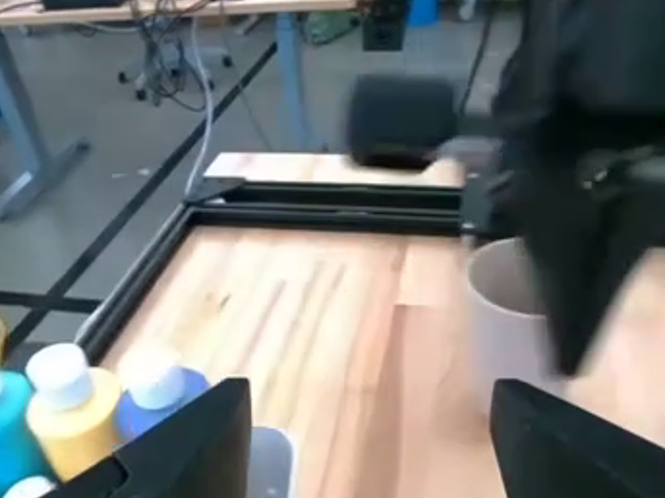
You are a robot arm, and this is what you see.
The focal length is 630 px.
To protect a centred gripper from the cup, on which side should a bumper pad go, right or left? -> right
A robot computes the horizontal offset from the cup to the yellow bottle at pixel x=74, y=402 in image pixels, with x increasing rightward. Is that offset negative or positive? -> negative
